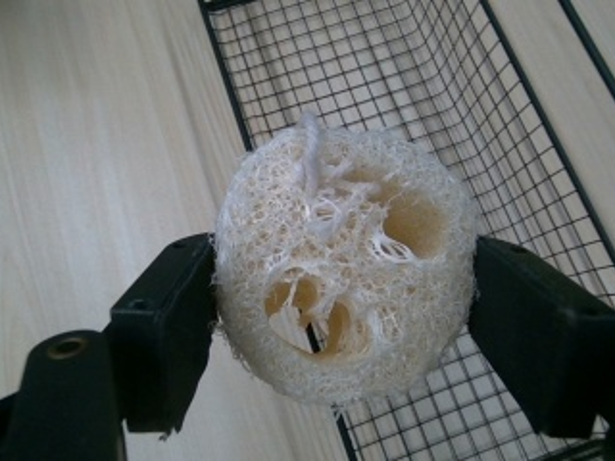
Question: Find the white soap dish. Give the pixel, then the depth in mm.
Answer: No white soap dish visible

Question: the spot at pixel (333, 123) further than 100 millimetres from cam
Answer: Yes

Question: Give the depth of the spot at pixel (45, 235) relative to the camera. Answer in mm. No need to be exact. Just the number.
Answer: 271

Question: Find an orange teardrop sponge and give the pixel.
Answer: Not visible

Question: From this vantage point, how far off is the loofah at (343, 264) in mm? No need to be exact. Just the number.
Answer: 85

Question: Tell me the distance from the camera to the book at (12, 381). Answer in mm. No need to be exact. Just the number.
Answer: No book in view

